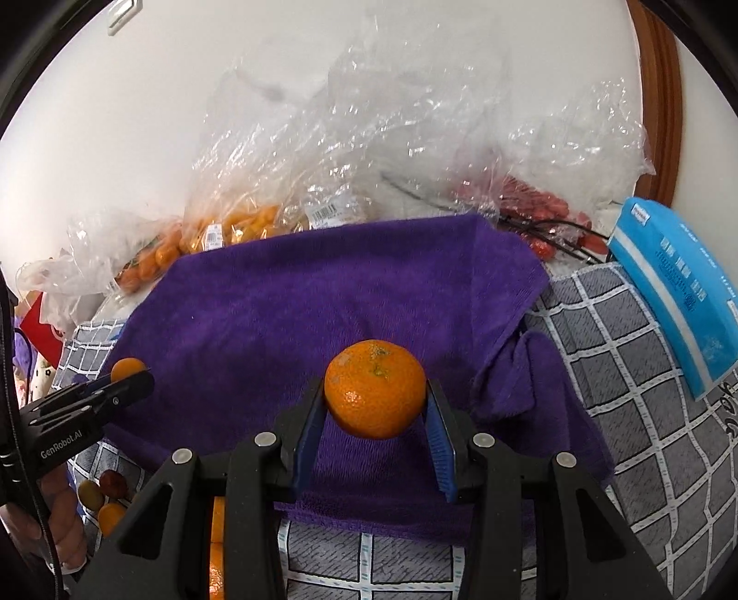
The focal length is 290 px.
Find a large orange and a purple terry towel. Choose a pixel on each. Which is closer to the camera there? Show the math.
Large orange: pixel (375, 382), depth ≈ 10.0 cm
Purple terry towel: pixel (231, 336), depth ≈ 21.0 cm
Compare the depths: 10.0 < 21.0
Closer to the camera: large orange
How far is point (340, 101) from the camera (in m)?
0.20
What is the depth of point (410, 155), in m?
0.20
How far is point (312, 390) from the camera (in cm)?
10.5
